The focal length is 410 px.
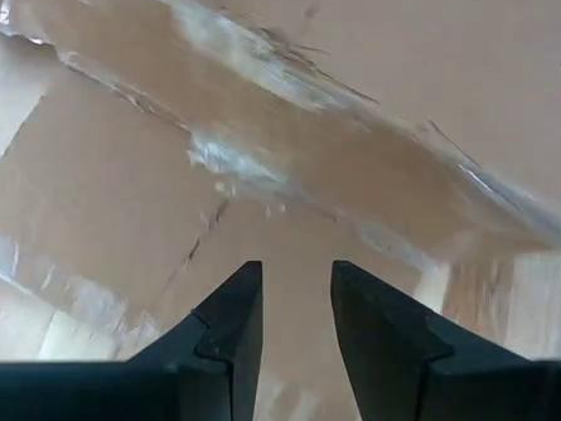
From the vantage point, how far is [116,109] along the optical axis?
21.8 cm

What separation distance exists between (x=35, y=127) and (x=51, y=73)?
0.032 metres

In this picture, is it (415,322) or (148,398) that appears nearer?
(148,398)

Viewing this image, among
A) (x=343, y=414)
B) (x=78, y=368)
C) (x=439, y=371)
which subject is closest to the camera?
(x=78, y=368)

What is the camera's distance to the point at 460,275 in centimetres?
20.9

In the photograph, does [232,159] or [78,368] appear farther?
[232,159]

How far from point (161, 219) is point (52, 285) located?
0.064 m

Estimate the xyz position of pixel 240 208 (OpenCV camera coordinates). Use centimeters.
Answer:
(-2.1, -0.1, 21.0)

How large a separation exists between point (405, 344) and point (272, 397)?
0.478 ft

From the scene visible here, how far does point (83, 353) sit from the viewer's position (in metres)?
0.194

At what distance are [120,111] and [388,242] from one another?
0.158 metres

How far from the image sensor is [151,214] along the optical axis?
20.9 cm

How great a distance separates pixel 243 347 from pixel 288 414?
145mm

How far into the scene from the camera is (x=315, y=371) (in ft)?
0.642

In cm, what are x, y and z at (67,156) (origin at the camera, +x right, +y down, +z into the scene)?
(-11.3, -2.9, 21.2)

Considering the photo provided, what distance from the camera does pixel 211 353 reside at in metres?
0.059

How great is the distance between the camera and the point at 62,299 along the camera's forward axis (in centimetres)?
19.9

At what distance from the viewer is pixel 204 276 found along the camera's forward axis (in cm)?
20.3

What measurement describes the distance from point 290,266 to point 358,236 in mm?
38

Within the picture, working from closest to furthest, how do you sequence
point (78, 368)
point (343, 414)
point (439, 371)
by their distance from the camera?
point (78, 368), point (439, 371), point (343, 414)

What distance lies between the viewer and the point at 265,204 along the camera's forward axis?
0.691 ft

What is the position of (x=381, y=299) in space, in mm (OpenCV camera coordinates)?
(20, 17, 81)

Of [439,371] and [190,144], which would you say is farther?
[190,144]
